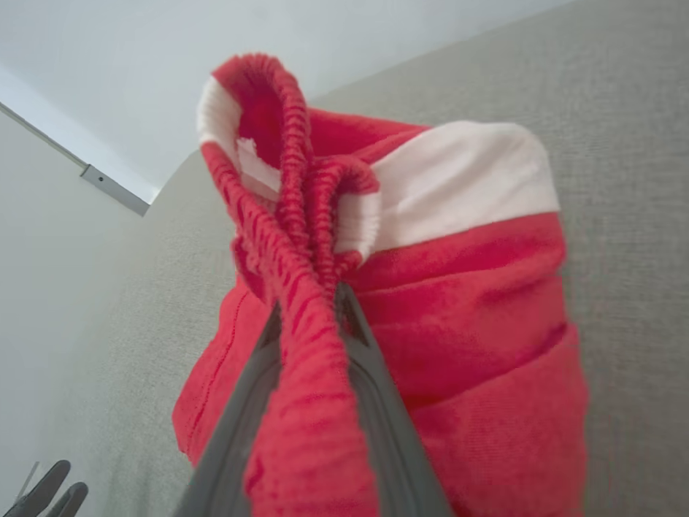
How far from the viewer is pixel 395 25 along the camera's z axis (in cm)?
47.9

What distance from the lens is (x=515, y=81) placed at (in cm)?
24.7

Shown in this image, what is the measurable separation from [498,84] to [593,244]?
0.508 ft

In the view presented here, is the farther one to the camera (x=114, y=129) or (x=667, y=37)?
(x=114, y=129)

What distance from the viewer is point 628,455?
10.7cm

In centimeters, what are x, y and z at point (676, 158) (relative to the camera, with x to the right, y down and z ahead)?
(13.8, -4.1, 15.2)

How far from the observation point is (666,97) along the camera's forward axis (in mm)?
173

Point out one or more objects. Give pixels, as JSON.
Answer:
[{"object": "elastic waistband", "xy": [292, 214]}]

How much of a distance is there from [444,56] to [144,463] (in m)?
0.411

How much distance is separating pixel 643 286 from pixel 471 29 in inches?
16.93

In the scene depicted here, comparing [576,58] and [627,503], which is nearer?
[627,503]

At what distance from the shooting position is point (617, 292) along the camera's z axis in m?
0.135

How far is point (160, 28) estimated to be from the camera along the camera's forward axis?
1.898 ft

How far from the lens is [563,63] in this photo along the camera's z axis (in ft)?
0.763

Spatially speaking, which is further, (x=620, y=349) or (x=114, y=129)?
(x=114, y=129)

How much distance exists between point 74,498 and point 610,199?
0.355m

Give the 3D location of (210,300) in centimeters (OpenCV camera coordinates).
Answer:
(-10.8, 3.4, 28.5)

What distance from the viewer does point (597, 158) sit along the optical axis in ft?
0.567
